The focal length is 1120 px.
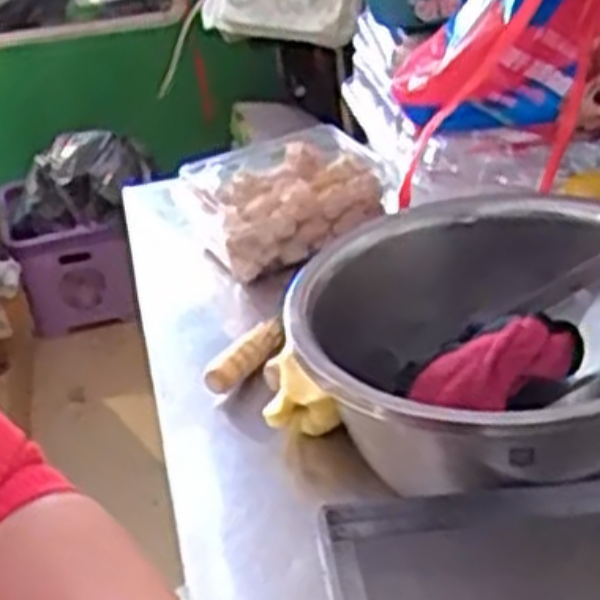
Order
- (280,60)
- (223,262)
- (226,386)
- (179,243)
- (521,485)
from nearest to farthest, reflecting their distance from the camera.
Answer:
(521,485), (226,386), (223,262), (179,243), (280,60)

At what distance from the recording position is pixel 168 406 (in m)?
0.883

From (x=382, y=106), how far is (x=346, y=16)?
92.9 cm

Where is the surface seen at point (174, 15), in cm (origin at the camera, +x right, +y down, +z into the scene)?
(-27.9, -64.0, 265.5)

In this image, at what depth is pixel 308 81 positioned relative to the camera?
2650mm

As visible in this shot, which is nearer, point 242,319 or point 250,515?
point 250,515

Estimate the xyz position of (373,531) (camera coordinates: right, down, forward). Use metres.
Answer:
(0.041, 0.131, 0.627)

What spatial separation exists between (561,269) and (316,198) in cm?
28.5

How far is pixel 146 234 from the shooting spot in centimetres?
115.2

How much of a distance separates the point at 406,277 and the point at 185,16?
1956mm

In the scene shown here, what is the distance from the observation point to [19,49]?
2.549 meters

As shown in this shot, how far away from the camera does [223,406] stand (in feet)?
2.775

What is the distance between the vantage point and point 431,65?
3.072 feet

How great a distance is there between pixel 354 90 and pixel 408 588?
704 mm

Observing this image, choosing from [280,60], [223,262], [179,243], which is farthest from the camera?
[280,60]

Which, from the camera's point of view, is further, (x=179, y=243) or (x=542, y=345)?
(x=179, y=243)

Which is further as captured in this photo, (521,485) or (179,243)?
(179,243)

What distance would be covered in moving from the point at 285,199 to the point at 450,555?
0.457 metres

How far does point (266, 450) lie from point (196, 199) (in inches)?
12.15

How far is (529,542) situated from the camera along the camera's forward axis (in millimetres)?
622

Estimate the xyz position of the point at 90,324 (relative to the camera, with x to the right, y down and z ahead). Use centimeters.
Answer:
(-44.5, 5.6, 245.7)

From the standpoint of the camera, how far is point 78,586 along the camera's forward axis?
33.6 centimetres

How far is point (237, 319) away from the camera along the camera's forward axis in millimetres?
1030
